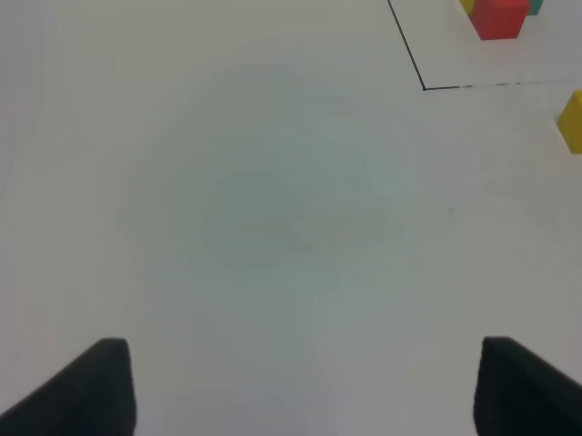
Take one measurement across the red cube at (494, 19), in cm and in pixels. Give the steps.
Physical span ≈ 5.5 cm
Opposite edges: (471, 19), (524, 19)
Span in the image = 524 − 471 = 53 px
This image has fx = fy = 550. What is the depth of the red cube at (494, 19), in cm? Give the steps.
Distance = focal length × physical span ÷ span in the image = 550 × 5.5 ÷ 53 = 57.1 cm
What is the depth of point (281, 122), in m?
0.503
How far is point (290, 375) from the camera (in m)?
0.360
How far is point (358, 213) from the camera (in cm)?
44.1
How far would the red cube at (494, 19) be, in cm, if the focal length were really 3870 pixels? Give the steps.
Distance = focal length × physical span ÷ span in the image = 3870 × 5.5 ÷ 53 = 401.6 cm
